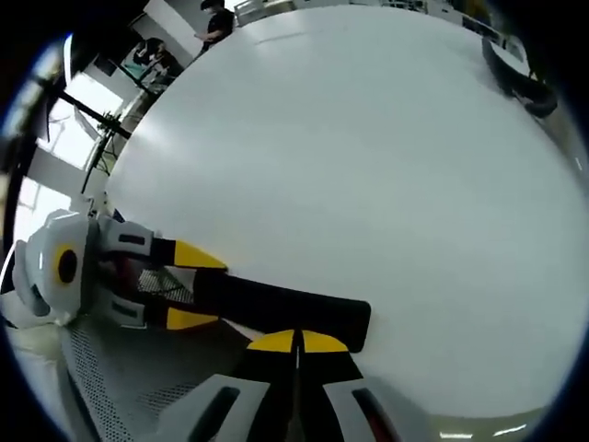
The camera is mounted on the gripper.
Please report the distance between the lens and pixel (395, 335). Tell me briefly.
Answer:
In camera coordinates, pixel (395, 335) has a depth of 11.5 centimeters.
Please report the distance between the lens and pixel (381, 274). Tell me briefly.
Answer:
In camera coordinates, pixel (381, 274) has a depth of 13.0 centimeters.
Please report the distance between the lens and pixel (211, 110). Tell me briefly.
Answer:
In camera coordinates, pixel (211, 110) has a depth of 26.9 centimeters.
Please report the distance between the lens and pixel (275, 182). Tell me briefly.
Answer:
In camera coordinates, pixel (275, 182) has a depth of 17.9 centimeters.
